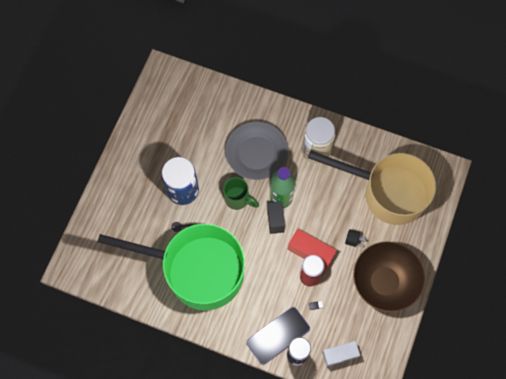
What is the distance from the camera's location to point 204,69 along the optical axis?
7.155 feet

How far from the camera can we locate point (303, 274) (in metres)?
1.90

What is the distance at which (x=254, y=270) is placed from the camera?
2.00 metres

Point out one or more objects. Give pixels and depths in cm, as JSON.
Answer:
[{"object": "jar", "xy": [180, 181], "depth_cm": 191.7}, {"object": "can", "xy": [311, 270], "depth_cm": 185.9}]

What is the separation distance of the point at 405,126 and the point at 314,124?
1085mm

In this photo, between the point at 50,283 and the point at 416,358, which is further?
the point at 416,358

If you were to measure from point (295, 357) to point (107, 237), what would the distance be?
53.9cm

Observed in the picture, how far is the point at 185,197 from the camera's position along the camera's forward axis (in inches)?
78.38

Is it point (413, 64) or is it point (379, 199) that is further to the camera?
point (413, 64)

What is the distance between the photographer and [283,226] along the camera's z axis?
1.97 meters

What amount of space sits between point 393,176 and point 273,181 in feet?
1.19

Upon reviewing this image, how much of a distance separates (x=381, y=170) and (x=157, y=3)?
57.89 inches

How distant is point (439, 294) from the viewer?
2.75 metres

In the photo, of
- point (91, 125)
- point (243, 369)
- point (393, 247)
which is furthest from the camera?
point (91, 125)

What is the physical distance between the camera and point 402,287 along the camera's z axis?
1.97 m

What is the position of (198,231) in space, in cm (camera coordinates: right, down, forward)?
(-13.8, 10.8, 196.1)

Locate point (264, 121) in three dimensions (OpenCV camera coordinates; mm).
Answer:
(32, -189, 2129)

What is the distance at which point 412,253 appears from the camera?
1.94m
